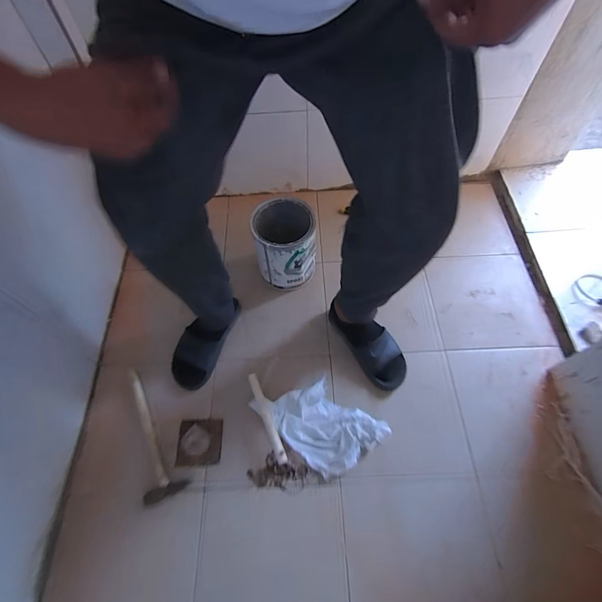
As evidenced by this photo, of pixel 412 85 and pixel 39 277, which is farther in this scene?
pixel 39 277

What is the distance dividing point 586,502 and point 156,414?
0.990 metres

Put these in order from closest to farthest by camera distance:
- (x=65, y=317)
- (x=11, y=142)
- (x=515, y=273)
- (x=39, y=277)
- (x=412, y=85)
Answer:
(x=412, y=85) < (x=11, y=142) < (x=39, y=277) < (x=65, y=317) < (x=515, y=273)

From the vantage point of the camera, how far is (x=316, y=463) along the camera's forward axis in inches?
31.86

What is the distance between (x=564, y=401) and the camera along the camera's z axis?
853mm

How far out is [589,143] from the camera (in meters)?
1.504

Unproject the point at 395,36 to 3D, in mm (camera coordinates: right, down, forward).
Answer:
(102, -286, 384)

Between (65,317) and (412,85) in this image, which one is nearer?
(412,85)

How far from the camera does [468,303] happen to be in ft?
3.339

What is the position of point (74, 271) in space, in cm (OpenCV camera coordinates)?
(-52.0, -6.8, 81.9)

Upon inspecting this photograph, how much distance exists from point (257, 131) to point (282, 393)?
0.653 meters

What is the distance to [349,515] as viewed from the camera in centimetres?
77.7

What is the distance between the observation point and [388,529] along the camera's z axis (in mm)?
771

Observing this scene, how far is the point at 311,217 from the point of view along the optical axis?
90.0 cm

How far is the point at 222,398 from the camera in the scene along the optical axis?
89.8 centimetres

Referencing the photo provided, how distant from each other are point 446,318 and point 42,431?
990 millimetres

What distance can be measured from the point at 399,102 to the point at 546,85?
0.938 metres

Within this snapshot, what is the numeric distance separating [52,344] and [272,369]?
49.6cm

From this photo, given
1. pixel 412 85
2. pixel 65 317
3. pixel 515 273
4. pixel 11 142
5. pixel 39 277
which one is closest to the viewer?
pixel 412 85

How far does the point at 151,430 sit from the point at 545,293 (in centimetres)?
111.2

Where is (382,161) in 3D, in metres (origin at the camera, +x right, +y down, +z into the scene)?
(0.103, -0.176, 0.450)

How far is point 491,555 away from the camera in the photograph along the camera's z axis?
0.730 metres

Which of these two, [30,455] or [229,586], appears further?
[229,586]
